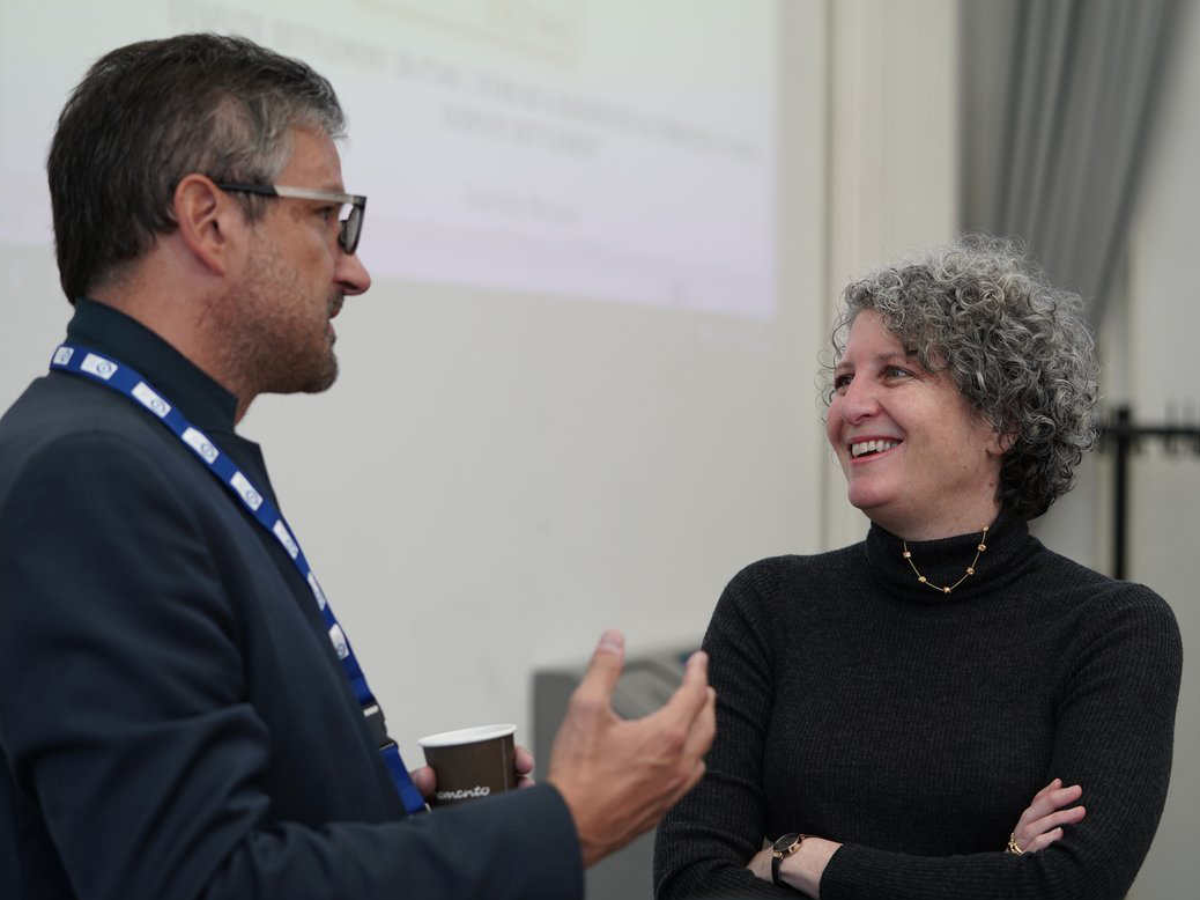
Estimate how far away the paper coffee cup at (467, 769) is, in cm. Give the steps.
Edge pixels: (425, 763), (515, 744)
Physical size ≈ 8.9 cm
Apparent size = sqrt((515 - 425)^2 + (763 - 744)^2) = 92 px
Focal length ≈ 1350 px
Depth = focal length * physical size / apparent size = 1350 * 8.9 / 92 = 130.6 cm
